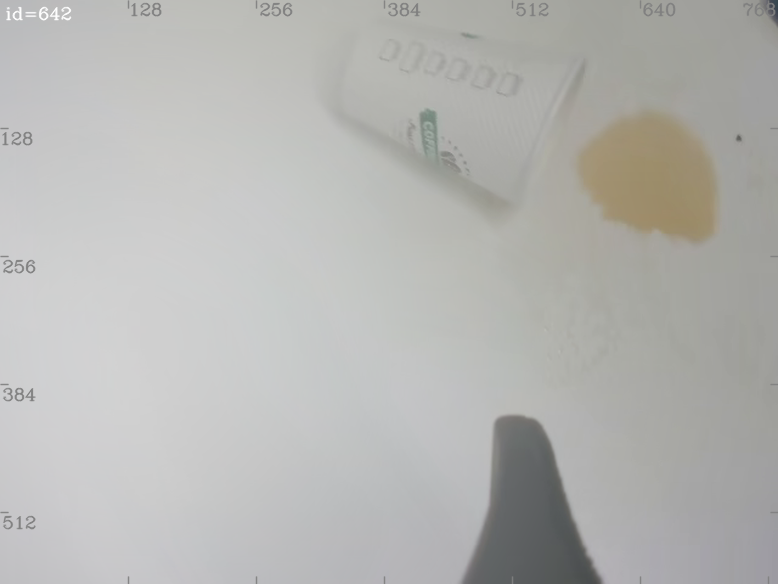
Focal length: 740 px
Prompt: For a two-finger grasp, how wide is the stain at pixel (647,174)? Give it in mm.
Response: 90 millimeters.

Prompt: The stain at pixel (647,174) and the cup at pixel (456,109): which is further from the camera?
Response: The stain.

